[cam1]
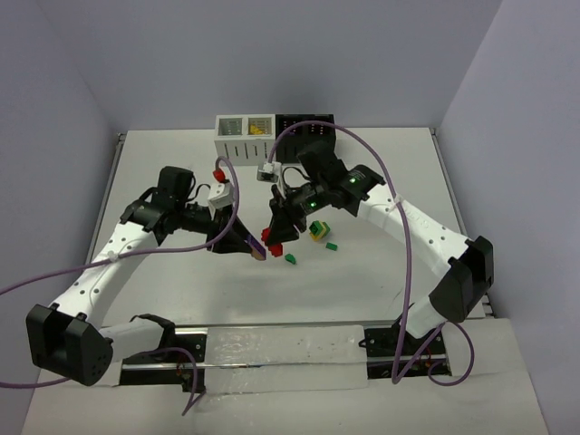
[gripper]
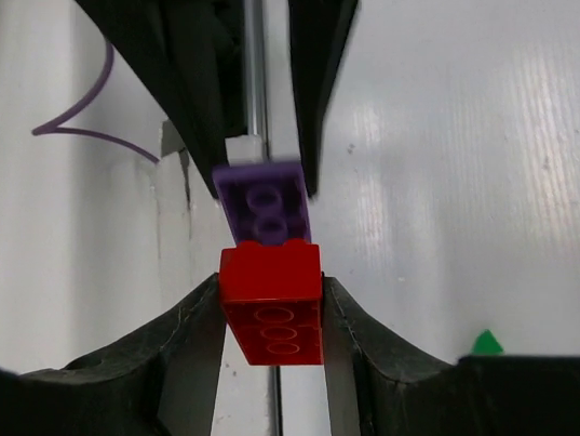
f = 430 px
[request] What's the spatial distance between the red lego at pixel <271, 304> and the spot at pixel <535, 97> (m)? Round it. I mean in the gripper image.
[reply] ~0.32 m
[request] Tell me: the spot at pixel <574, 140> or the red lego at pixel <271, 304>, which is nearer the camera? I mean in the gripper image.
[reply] The red lego at pixel <271, 304>
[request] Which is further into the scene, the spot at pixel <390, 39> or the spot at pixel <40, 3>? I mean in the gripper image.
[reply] The spot at pixel <40, 3>
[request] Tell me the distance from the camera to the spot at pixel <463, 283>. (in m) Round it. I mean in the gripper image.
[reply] ~0.34 m
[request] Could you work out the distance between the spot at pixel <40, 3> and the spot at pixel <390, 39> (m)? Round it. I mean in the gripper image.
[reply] ~0.58 m
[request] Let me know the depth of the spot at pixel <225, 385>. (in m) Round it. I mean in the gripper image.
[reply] ~0.42 m
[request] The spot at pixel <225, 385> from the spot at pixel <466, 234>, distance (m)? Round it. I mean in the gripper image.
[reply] ~0.27 m
